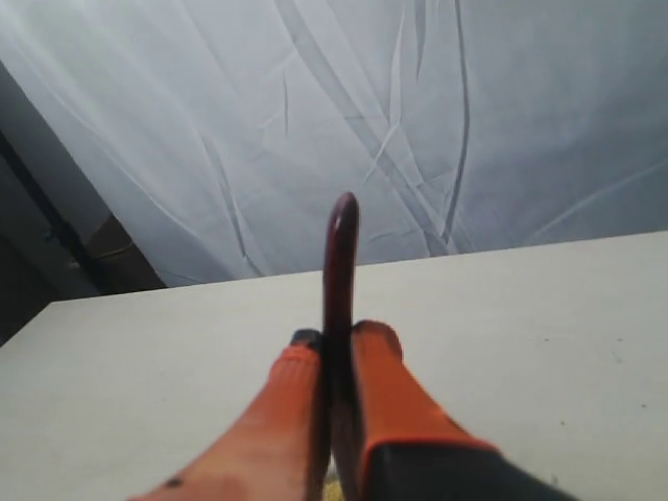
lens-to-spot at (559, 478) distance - 9.1 in.
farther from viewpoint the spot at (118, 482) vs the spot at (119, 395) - The spot at (119, 395).
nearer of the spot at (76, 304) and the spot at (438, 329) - The spot at (438, 329).
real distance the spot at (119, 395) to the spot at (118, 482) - 4.2 in.
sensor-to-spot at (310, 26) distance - 18.7 in.
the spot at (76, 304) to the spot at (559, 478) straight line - 25.5 in.
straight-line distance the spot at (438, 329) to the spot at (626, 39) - 9.9 in.
